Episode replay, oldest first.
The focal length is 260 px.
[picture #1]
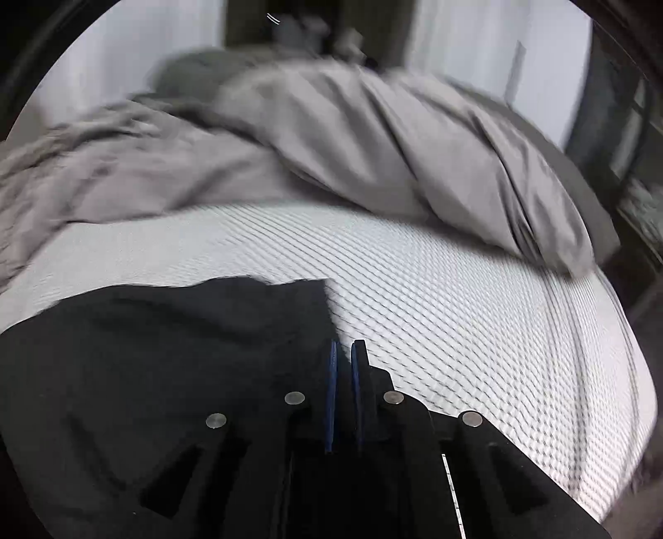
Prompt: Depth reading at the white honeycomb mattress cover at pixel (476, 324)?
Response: 9.3 inches

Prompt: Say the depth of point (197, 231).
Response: 12.1 inches

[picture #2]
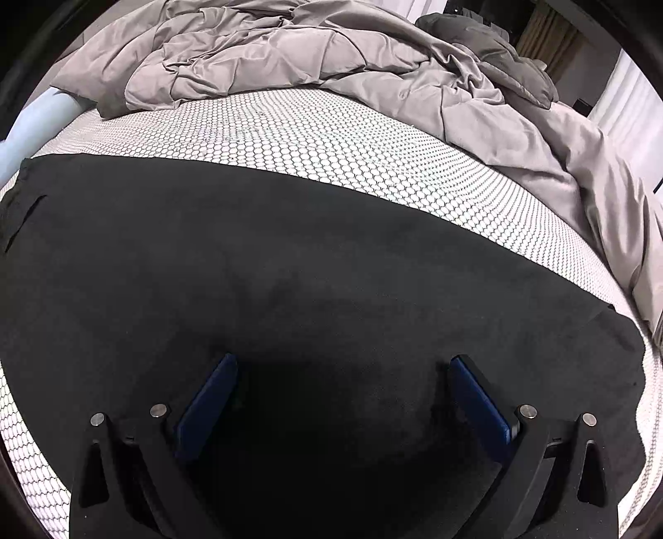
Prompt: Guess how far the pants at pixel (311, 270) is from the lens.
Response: 5.3 inches

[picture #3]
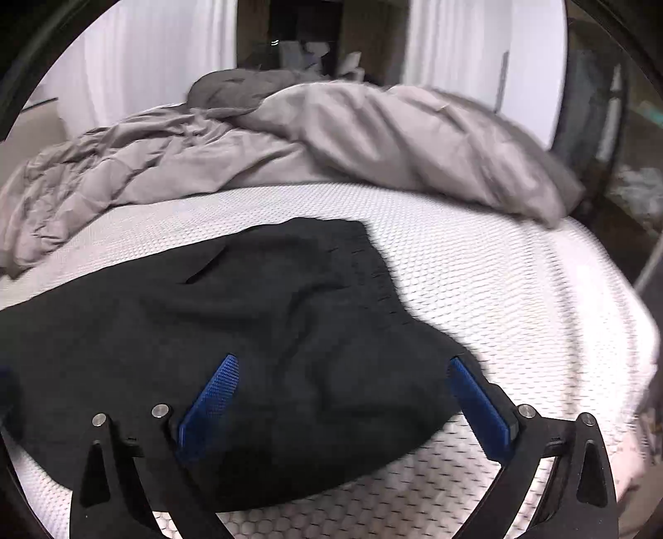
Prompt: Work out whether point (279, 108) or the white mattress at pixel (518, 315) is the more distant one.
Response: point (279, 108)

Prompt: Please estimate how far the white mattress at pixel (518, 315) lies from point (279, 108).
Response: 22.2 inches

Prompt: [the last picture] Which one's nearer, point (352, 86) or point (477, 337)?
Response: point (477, 337)

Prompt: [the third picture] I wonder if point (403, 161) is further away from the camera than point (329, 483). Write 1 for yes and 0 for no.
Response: 1

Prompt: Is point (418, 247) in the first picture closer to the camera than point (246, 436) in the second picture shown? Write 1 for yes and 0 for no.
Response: 0

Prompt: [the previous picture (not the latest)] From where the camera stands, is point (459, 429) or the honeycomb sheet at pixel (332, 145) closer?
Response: point (459, 429)

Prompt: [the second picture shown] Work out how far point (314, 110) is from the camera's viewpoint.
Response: 11.9 inches

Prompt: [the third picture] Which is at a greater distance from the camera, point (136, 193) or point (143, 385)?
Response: point (136, 193)

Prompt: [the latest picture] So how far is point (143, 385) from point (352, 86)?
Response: 22.4 inches

